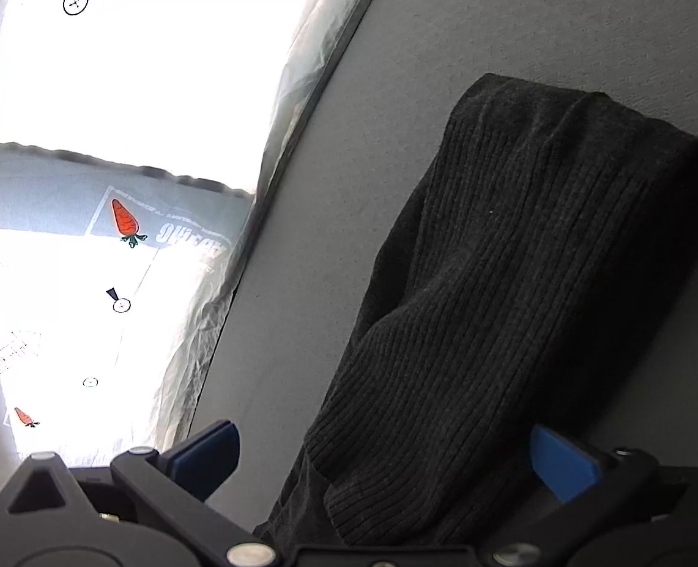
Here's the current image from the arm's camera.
> Compared with the spot at pixel [669, 441], is the spot at pixel [196, 407] farther from the camera?
1: Yes
2: No
1
> What is the Euclidean distance between the spot at pixel [530, 65] and the spot at pixel [580, 318]?
1: 0.148 meters
2: 0.101 meters
3: 0.069 meters
4: 0.048 meters
1
> what's the real distance the spot at pixel [196, 407] to the spot at pixel [371, 240]
1: 0.271 meters
2: 0.572 meters
2
> Along the viewing direction, how far away is the spot at pixel [371, 240]?
1: 0.648 meters
2: 0.304 meters
2
